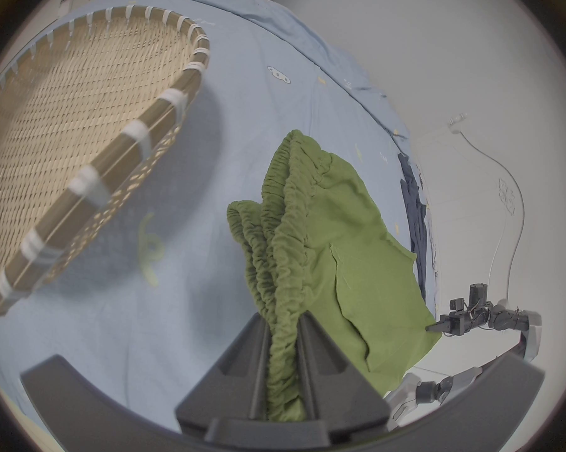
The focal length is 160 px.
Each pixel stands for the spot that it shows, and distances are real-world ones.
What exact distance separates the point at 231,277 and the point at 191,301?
0.04 meters

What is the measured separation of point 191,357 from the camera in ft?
0.31

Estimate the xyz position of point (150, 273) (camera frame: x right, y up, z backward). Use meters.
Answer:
(-0.098, -0.034, -0.096)

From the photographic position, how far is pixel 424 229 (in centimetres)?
63.9

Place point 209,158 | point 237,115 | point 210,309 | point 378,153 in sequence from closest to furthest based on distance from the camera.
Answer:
point 210,309, point 209,158, point 237,115, point 378,153

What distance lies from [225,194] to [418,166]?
1411mm

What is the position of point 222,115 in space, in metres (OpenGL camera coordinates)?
(-0.068, 0.127, -0.157)

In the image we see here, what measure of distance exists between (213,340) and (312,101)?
408 mm

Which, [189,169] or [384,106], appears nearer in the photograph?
[189,169]

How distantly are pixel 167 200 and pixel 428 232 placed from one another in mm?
1147

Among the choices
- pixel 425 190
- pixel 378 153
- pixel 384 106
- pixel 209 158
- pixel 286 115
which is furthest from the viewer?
pixel 425 190

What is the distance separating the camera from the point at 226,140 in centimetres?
15.4

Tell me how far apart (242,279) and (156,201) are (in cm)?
9.6

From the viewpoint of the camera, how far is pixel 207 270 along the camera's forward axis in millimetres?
121

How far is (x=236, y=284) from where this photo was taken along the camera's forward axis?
13.2 cm

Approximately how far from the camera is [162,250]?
0.10 metres

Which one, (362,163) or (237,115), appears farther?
(362,163)

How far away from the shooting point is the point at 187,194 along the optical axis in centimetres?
12.3

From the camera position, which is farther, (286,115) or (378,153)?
(378,153)

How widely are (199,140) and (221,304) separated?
153mm

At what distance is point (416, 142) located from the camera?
0.99 metres

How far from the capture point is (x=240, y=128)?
167 millimetres

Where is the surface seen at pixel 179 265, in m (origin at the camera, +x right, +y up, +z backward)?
(-0.079, -0.030, -0.109)
